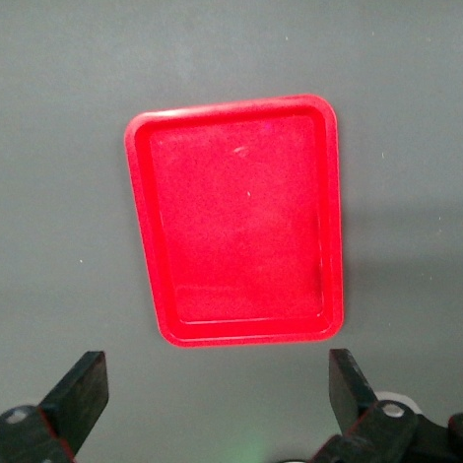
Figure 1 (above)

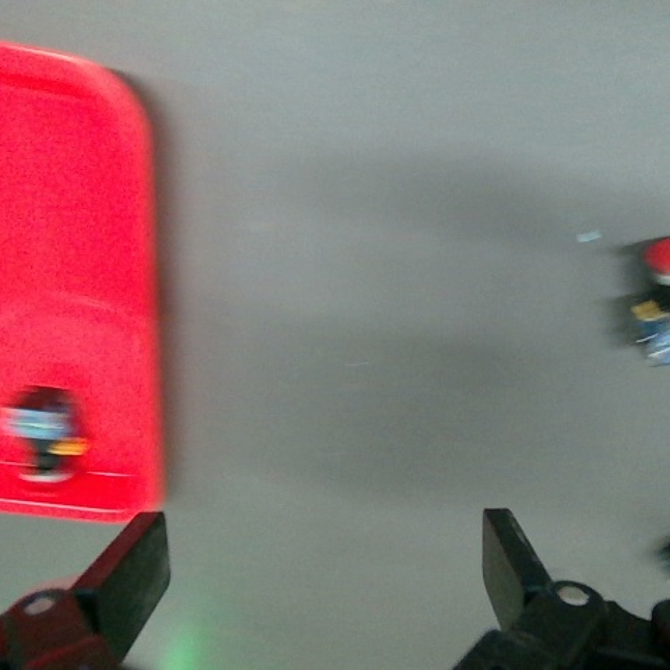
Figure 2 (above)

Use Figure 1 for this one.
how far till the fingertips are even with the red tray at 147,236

365 mm

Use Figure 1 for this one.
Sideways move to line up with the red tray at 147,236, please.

123 mm left

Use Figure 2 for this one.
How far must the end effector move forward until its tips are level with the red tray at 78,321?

207 mm

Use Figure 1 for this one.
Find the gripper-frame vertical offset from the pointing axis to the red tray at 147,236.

22 mm up

